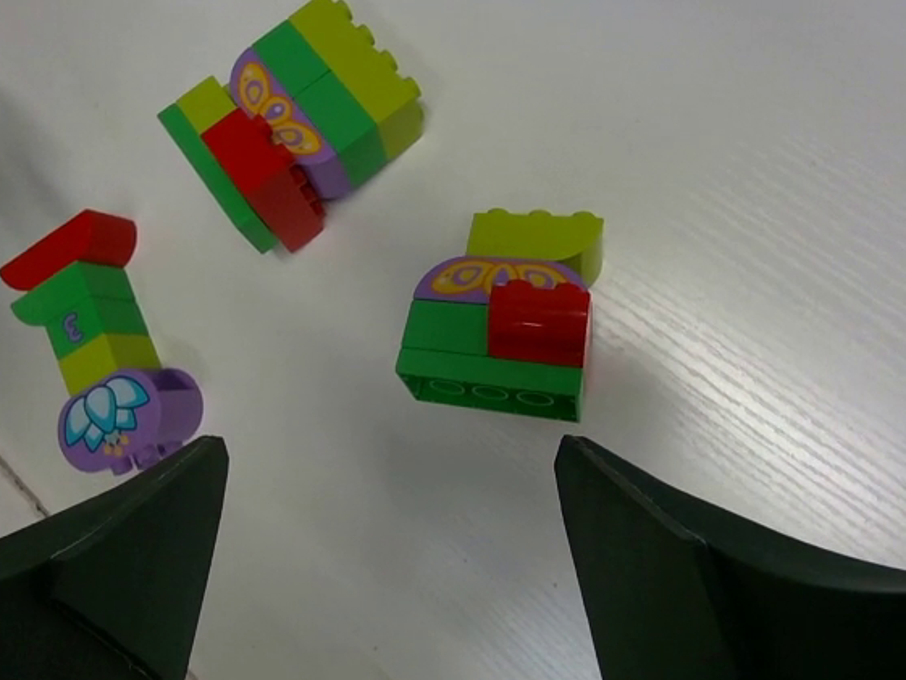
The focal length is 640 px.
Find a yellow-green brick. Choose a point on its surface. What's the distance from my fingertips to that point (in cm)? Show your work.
Where the fingertips would meet: pixel (389, 455), depth ≈ 14.9 cm
Yellow-green brick: pixel (344, 44), depth ≈ 25.3 cm
Ahead = object depth - fingertip depth = 25.3 - 14.9 = 10.4 cm
Right of the fingertips ≈ -2.0 cm
Down from the fingertips ≈ -14.9 cm
Total distance = sqrt(ahead^2 + right^2 + down^2) = sqrt(10.4^2 + (-2.0)^2 + (-14.9)^2) = 18.3 cm
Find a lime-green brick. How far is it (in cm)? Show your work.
Pixel: (180, 128)
Opposite edges: (165, 111), (268, 249)
Span in pixels = sqrt((268 - 165)^2 + (249 - 111)^2) = 172 px
Physical span ≈ 6.9 cm
Depth = focal length * physical span / span in pixels = 640 * 6.9 / 172 = 25.7 cm
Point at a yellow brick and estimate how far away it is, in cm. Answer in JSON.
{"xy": [107, 354], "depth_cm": 29.3}
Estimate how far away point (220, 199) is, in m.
0.247
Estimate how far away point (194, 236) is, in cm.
31.3
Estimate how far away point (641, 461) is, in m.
0.245
